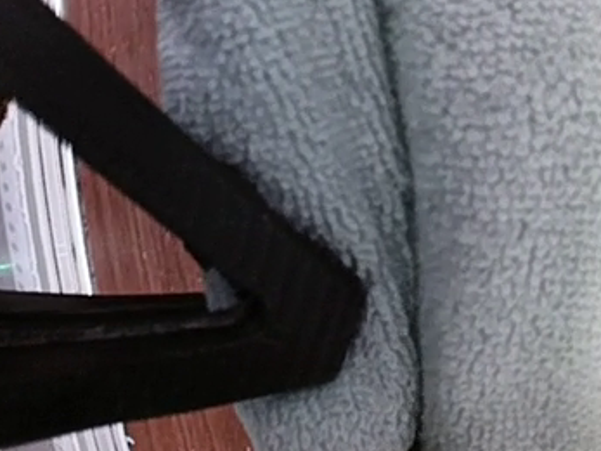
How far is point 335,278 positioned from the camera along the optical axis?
7.7 centimetres

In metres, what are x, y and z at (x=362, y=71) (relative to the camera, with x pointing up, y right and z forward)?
(0.019, 0.008, 0.071)

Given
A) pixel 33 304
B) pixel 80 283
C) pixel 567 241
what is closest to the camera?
pixel 567 241

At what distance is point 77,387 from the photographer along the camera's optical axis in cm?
6.4

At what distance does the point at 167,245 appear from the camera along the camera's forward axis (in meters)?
0.16

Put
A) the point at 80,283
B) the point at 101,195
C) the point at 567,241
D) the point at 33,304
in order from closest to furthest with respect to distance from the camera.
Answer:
the point at 567,241, the point at 33,304, the point at 101,195, the point at 80,283

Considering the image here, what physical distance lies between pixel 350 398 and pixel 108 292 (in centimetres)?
14.3

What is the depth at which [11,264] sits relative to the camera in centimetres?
31.2

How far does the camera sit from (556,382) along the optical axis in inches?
2.63

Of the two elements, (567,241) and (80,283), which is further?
(80,283)

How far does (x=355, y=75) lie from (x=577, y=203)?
0.03m

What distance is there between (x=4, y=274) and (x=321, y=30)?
332 millimetres

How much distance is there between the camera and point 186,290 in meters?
0.15

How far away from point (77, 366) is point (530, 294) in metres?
0.06

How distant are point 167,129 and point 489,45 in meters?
0.04

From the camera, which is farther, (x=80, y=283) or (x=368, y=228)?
(x=80, y=283)

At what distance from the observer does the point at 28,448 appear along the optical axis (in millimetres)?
441

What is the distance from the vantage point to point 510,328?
0.228 feet

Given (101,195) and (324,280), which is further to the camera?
(101,195)

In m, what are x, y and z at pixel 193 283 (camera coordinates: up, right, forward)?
(-0.015, -0.028, 0.151)

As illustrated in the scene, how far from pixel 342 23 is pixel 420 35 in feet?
0.03

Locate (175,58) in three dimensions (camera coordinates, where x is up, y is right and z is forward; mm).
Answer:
(23, -17, 77)

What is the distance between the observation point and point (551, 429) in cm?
6.8
